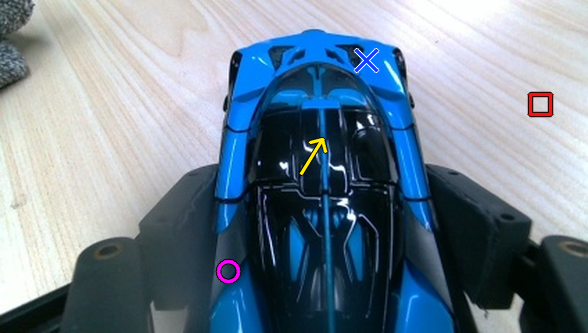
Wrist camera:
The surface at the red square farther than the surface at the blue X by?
3.3 centimeters

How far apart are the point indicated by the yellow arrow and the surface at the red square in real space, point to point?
11.5 centimeters

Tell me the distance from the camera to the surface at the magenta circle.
6.6 centimeters

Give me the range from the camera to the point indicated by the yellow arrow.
7.5 centimeters

